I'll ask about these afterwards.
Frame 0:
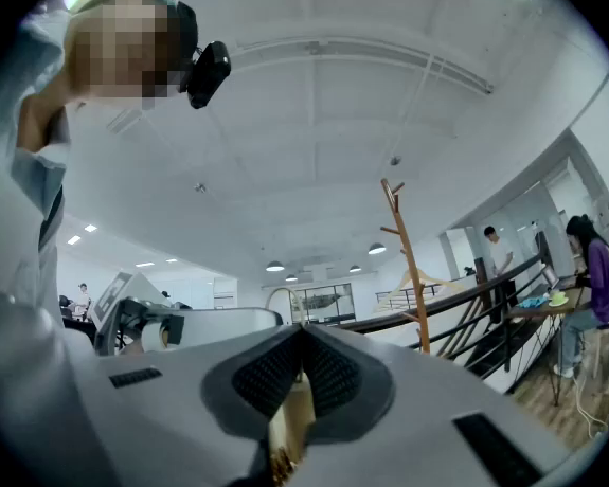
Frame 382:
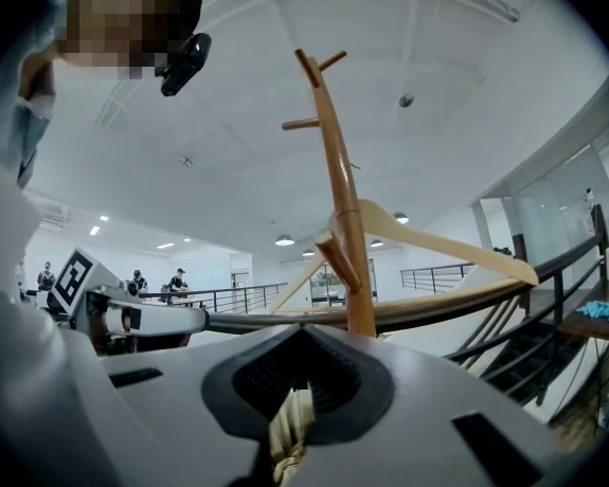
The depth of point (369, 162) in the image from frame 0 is 2.9 m.
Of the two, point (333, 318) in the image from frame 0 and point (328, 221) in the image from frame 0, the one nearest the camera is point (328, 221) in the image from frame 0.
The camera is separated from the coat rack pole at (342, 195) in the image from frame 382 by 0.2 m.
